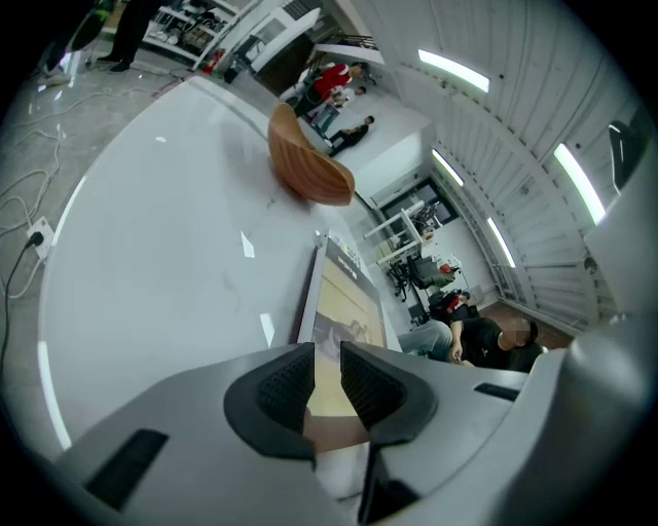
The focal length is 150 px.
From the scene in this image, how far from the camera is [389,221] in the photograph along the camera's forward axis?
86.81 inches

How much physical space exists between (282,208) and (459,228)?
523.0 centimetres

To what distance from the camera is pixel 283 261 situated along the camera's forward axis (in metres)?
0.17

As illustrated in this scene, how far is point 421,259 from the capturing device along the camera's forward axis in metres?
2.50

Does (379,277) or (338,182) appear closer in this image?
(338,182)

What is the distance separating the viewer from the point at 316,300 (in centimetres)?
14.7

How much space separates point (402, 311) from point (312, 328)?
252.6 cm

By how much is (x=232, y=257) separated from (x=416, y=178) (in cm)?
567.4

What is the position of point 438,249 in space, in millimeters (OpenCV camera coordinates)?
(3127, -398, 3902)

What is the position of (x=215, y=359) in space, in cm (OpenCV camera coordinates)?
(-7.3, 6.2, 7.8)

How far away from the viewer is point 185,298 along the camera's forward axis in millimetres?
81

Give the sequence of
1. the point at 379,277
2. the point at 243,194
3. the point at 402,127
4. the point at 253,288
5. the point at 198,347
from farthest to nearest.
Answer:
the point at 402,127 > the point at 379,277 > the point at 243,194 > the point at 253,288 > the point at 198,347

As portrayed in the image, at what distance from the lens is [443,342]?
0.80 m

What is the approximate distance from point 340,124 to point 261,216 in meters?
4.79

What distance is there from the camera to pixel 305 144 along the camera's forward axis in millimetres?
291

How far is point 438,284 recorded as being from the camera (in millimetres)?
2234

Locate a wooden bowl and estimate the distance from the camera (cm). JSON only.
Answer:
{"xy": [307, 163], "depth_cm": 18.4}

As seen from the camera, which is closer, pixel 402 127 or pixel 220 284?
pixel 220 284
